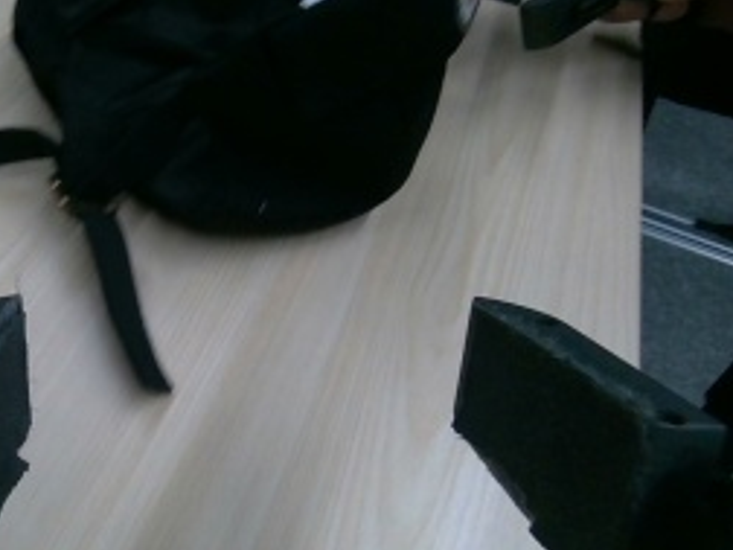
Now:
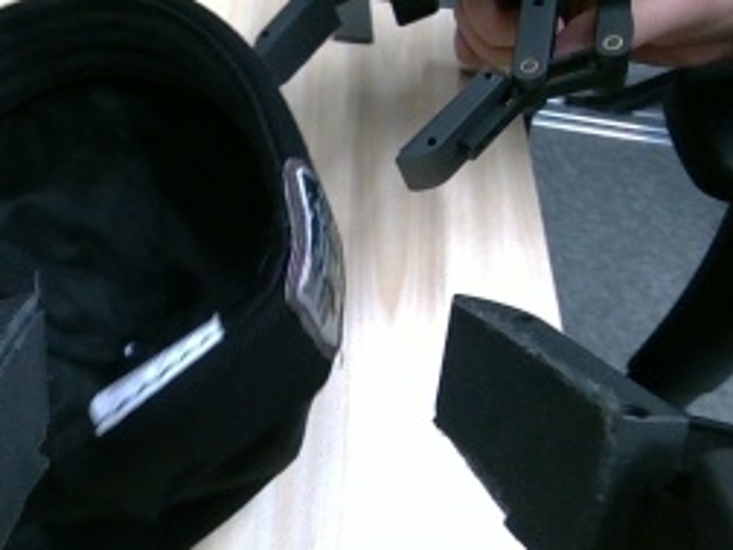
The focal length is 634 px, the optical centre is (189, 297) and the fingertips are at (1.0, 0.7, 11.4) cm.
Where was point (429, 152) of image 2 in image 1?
[546, 4]
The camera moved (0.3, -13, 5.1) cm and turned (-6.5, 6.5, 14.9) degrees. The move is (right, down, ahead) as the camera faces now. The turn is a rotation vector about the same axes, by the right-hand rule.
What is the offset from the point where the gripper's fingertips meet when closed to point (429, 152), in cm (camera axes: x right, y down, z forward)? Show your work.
Match in image 1: (546, 4)
Lens distortion: small
With the camera's turn undone = (546, 4) rotated by (6.5, -6.5, -14.9) degrees = (382, -147)
Shift in y = -147 − 152 = -299 px
Pixels from centre = -147 − 297 = -444 px
Depth = (focal length × move down − pixels from centre × move ahead) ÷ shift = (634 × (-13) − (-444) × 5.1) ÷ (-299) = (-8242 − (-2264.4)) ÷ (-299) = -5977.6 ÷ (-299) = 20.0 cm
Right of the camera = (x − centre x) × depth ÷ focal length = (429 − 189) × 20.0 ÷ 634 = 7.6 cm
Down from the camera = (y − centre y) × depth ÷ focal length = (152 − 297) × 20.0 ÷ 634 = -4.6 cm
From the fingertips = (right, down, depth) − fingertips = (7.6, -4.6, 20.0) − (1.0, 0.7, 11.4) = (6.6, -5.3, 8.6) cm
Between the fingers? no
